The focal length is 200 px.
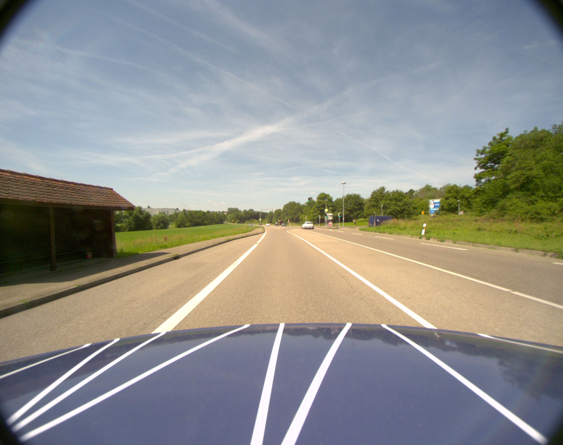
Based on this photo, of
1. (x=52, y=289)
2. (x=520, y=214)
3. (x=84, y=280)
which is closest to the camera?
(x=52, y=289)

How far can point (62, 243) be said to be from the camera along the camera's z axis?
27.1ft

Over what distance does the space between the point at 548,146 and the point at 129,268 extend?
35.4m

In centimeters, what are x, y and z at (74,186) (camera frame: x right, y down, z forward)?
(-775, -141, 735)

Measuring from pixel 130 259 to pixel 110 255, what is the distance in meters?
0.76

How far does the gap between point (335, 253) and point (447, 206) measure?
6069cm

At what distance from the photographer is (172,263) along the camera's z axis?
8744mm

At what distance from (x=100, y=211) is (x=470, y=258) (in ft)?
47.6

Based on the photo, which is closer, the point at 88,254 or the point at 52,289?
the point at 52,289

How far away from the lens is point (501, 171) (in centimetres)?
2288

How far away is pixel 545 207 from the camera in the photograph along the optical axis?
14810 millimetres

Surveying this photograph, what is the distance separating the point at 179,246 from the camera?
46.4ft

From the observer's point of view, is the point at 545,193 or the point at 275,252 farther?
the point at 545,193

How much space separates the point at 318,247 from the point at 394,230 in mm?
12537

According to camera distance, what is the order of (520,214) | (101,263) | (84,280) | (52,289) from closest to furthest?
(52,289) < (84,280) < (101,263) < (520,214)

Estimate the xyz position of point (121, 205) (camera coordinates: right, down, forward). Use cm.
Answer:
(-693, -85, 853)

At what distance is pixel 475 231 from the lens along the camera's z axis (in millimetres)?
13941

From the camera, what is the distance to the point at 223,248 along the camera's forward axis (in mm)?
13751

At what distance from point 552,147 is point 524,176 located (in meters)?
5.19

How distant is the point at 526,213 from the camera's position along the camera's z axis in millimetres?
16432

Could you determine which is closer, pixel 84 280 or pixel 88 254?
pixel 84 280

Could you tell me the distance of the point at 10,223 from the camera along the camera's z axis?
22.7 ft

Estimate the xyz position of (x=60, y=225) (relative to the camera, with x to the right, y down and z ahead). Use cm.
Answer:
(-943, 3, 837)
